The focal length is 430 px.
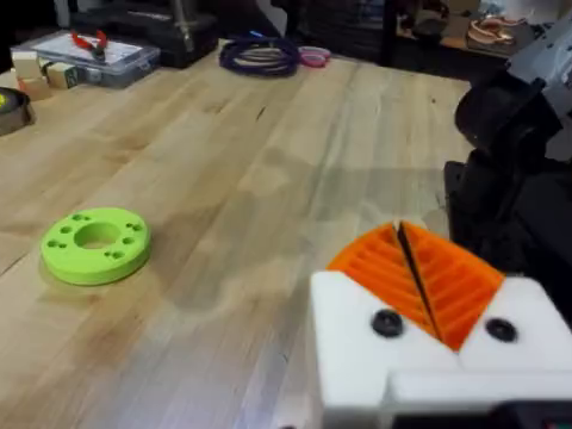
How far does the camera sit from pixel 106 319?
0.337 meters

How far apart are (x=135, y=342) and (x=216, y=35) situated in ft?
2.399

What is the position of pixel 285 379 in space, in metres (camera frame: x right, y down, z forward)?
(0.000, 0.118, 0.309)

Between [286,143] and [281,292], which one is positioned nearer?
[281,292]

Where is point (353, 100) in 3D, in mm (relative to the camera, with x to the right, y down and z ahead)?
(116, -196, 747)

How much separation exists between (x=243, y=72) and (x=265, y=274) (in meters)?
0.519

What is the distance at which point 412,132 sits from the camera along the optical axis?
66.3cm

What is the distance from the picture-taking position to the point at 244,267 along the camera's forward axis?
396 mm

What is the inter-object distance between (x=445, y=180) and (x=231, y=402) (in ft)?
1.253

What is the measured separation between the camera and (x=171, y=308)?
35.2 centimetres

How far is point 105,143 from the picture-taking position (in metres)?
0.552

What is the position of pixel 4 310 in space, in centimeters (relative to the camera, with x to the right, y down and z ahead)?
(-21.6, 7.4, 33.6)

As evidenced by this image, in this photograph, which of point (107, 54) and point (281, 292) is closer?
point (281, 292)

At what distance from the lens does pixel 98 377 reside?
298 mm

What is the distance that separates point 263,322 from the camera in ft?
1.141

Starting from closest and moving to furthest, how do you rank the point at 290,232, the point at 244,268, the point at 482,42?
the point at 244,268 → the point at 290,232 → the point at 482,42

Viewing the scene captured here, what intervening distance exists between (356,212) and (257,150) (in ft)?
0.554

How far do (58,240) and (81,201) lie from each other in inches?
3.41

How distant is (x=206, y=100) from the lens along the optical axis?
69.0 centimetres

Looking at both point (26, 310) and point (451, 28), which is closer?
point (26, 310)

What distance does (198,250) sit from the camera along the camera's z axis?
40.8 cm

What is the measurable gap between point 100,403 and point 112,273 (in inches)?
4.29

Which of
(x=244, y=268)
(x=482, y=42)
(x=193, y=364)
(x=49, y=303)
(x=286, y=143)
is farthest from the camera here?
(x=482, y=42)
